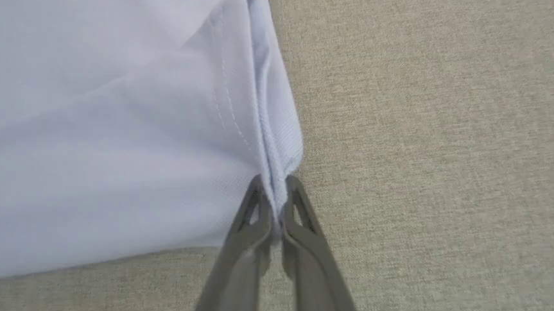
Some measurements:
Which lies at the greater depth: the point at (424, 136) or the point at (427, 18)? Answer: That would be the point at (427, 18).
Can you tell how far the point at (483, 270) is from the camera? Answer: Close to 14.1 centimetres.
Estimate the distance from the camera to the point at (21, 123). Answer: 18.2 centimetres.
